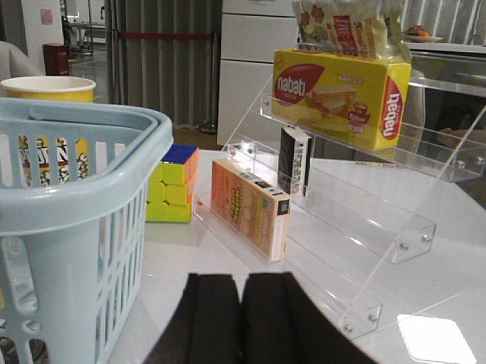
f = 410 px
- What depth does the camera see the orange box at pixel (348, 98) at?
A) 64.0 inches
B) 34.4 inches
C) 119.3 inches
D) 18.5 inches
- D
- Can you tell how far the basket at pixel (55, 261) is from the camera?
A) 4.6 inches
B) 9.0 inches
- B
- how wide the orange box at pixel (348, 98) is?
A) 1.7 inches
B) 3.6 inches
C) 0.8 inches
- B
